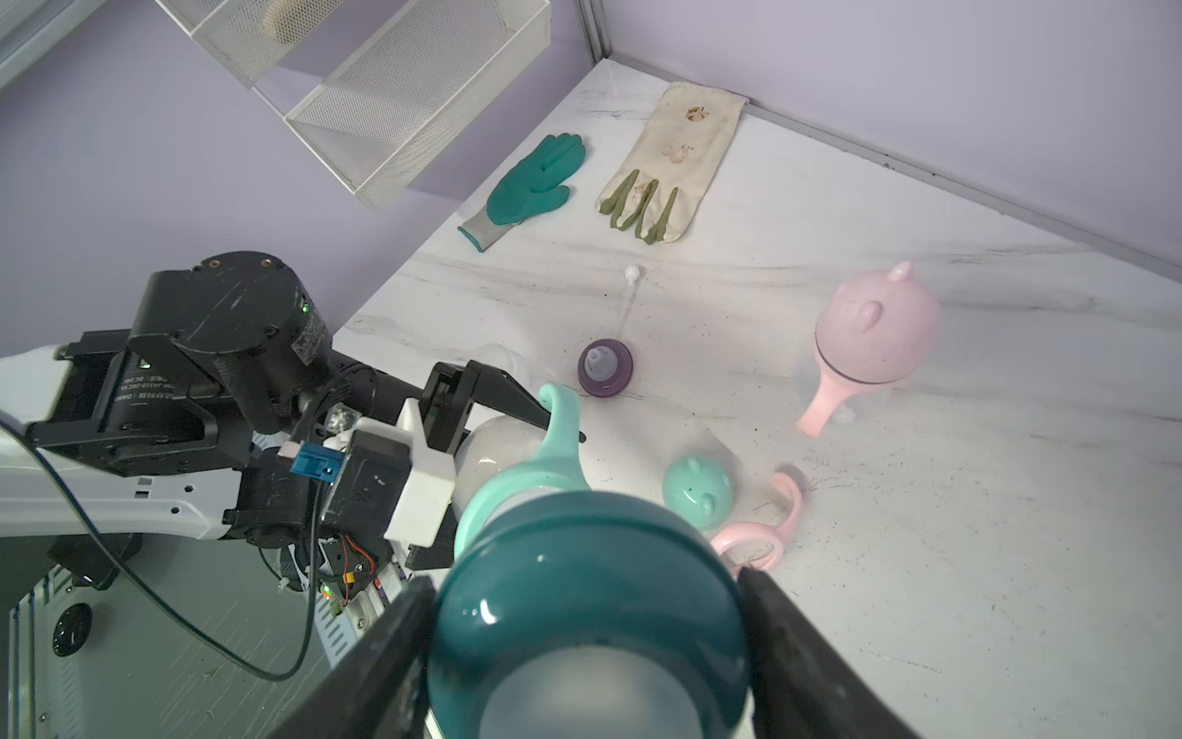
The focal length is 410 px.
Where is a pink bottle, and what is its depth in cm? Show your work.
Position in the image: (880, 319)
Edge pixels: (828, 305), (884, 389)
Apparent span = √((884 - 828)² + (389 - 305)²) = 101 px
Actual span ≈ 7.0 cm
Depth = focal length × actual span / apparent span = 410 × 7.0 / 101 = 28.4 cm
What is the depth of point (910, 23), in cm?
40.9
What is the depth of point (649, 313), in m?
0.517
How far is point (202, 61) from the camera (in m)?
0.447
